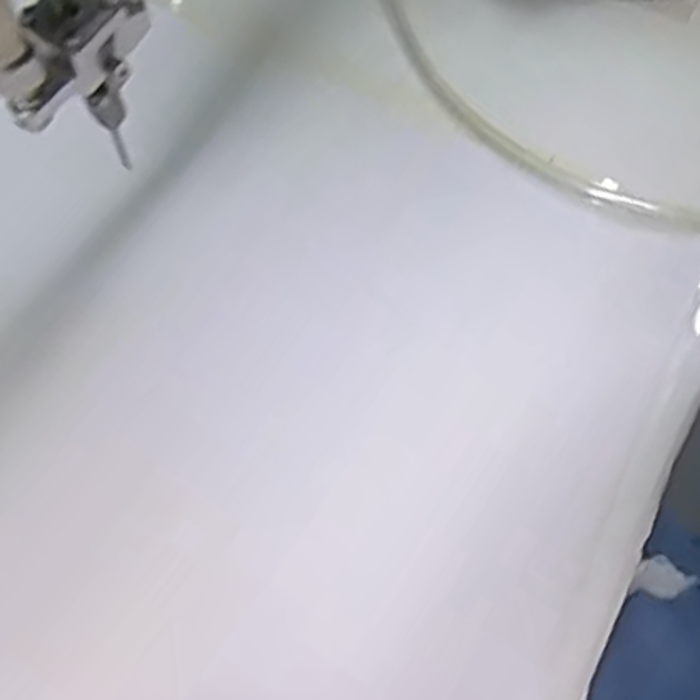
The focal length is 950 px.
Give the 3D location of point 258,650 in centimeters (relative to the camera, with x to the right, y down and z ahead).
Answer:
(-3.8, 13.2, 44.6)

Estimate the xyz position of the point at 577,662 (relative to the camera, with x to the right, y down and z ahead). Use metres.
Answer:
(0.104, 0.140, 0.433)

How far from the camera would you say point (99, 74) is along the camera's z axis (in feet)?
1.030

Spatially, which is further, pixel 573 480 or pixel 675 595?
pixel 675 595

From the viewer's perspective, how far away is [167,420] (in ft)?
1.536

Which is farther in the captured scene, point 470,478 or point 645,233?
point 470,478

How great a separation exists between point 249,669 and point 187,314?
16.3 cm

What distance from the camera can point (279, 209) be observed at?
465 millimetres

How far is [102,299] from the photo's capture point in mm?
469

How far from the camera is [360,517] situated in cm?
46.1

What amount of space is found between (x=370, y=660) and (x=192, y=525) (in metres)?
0.101

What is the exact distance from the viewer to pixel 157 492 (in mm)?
463

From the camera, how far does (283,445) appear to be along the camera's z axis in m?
0.467

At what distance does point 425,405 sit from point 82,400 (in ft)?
0.520

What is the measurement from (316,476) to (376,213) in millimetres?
129

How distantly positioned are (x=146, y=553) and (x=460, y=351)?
0.168 m

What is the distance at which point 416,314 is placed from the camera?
455 mm

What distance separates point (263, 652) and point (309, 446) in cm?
9.2

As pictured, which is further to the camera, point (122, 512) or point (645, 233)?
point (122, 512)

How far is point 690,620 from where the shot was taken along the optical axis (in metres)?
0.475

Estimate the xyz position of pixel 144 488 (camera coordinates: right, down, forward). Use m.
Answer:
(-0.092, 0.062, 0.463)
